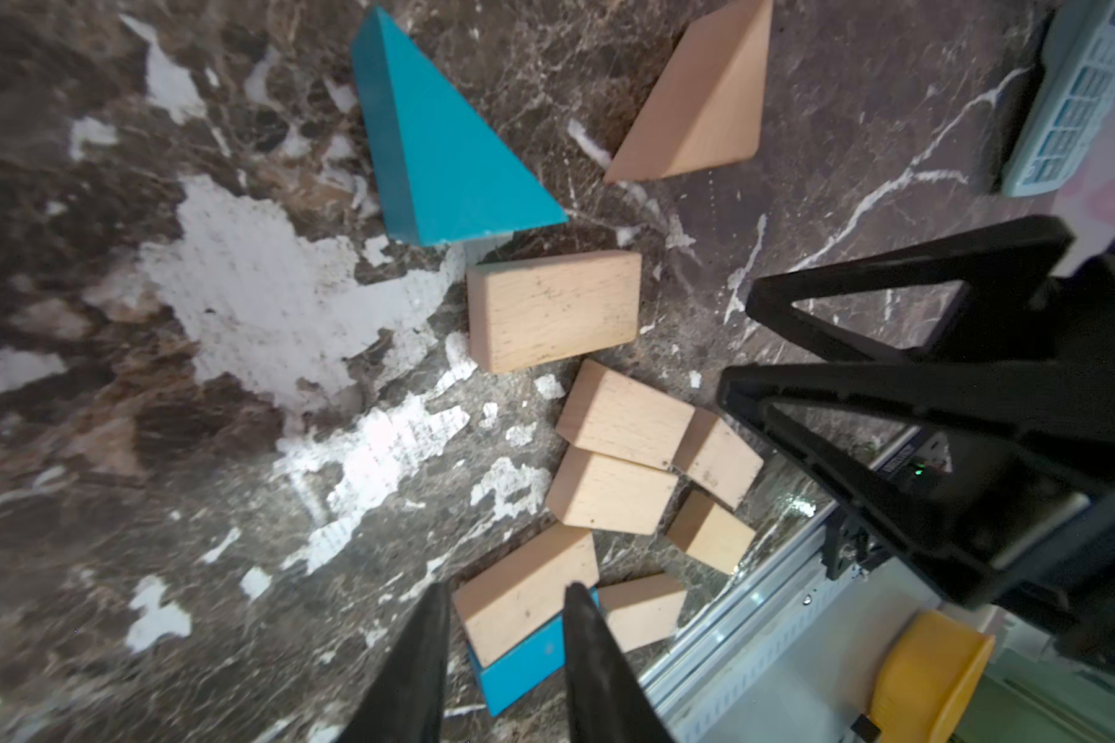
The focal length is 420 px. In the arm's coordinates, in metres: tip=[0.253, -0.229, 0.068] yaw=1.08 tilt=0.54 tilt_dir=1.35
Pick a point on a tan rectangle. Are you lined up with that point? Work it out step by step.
Tan rectangle: pixel (514, 597)
Going straight down, the gripper lands at: (422, 479)
Error right in the image ~ 0.028 m
Error up in the image ~ -0.051 m
Image right, in the arm's axes = (cos(yaw), sin(yaw)) = (cos(1.08), sin(1.08)) = (0.471, 0.882)
Image up, in the arm's axes = (-sin(yaw), cos(yaw)) = (-0.882, 0.471)
Move = error right * image right + error up * image up = 0.028 * (0.471, 0.882) + (-0.051) * (-0.882, 0.471) = (0.058, 0.001) m
Goal = tip + move = (0.253, -0.229) + (0.058, 0.001) = (0.311, -0.228) m
Distance to move = sqrt(0.058**2 + 0.001**2) = 0.058 m
Lined up (within 0.02 m)? 0.058 >= 0.02, so no
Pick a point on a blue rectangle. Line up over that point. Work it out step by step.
Blue rectangle: pixel (534, 659)
Going straight down, the gripper lands at: (422, 479)
Error right in the image ~ 0.038 m
Error up in the image ~ -0.088 m
Image right, in the arm's axes = (cos(yaw), sin(yaw)) = (cos(1.08), sin(1.08)) = (0.471, 0.882)
Image up, in the arm's axes = (-sin(yaw), cos(yaw)) = (-0.882, 0.471)
Move = error right * image right + error up * image up = 0.038 * (0.471, 0.882) + (-0.088) * (-0.882, 0.471) = (0.096, -0.008) m
Goal = tip + move = (0.253, -0.229) + (0.096, -0.008) = (0.349, -0.237) m
Distance to move = sqrt(0.096**2 + (-0.008)**2) = 0.096 m
Lined up already (within 0.02 m)? 0.096 >= 0.02, so no
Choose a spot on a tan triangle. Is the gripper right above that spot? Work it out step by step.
Tan triangle: pixel (695, 127)
Going straight down, the gripper lands at: (422, 479)
Error right in the image ~ 0.076 m
Error up in the image ~ 0.101 m
Image right, in the arm's axes = (cos(yaw), sin(yaw)) = (cos(1.08), sin(1.08)) = (0.471, 0.882)
Image up, in the arm's axes = (-sin(yaw), cos(yaw)) = (-0.882, 0.471)
Move = error right * image right + error up * image up = 0.076 * (0.471, 0.882) + 0.101 * (-0.882, 0.471) = (-0.053, 0.115) m
Goal = tip + move = (0.253, -0.229) + (-0.053, 0.115) = (0.200, -0.114) m
Distance to move = sqrt((-0.053)**2 + 0.115**2) = 0.127 m
Lined up (within 0.02 m)? 0.127 >= 0.02, so no
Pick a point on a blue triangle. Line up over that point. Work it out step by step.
Blue triangle: pixel (456, 187)
Going straight down, the gripper lands at: (422, 479)
Error right in the image ~ 0.003 m
Error up in the image ~ 0.084 m
Image right, in the arm's axes = (cos(yaw), sin(yaw)) = (cos(1.08), sin(1.08)) = (0.471, 0.882)
Image up, in the arm's axes = (-sin(yaw), cos(yaw)) = (-0.882, 0.471)
Move = error right * image right + error up * image up = 0.003 * (0.471, 0.882) + 0.084 * (-0.882, 0.471) = (-0.073, 0.042) m
Goal = tip + move = (0.253, -0.229) + (-0.073, 0.042) = (0.180, -0.187) m
Distance to move = sqrt((-0.073)**2 + 0.042**2) = 0.084 m
Lined up already (within 0.02 m)? 0.084 >= 0.02, so no
